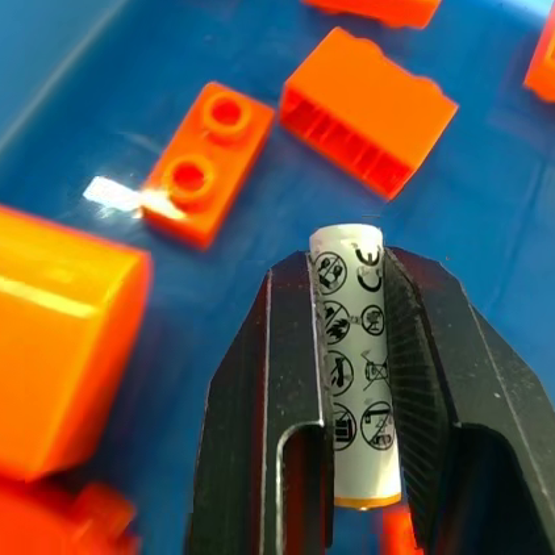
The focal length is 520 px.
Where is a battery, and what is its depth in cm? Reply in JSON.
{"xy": [354, 366], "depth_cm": 8.7}
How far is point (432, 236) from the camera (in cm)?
12.2
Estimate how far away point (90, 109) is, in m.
0.120
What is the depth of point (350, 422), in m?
0.084
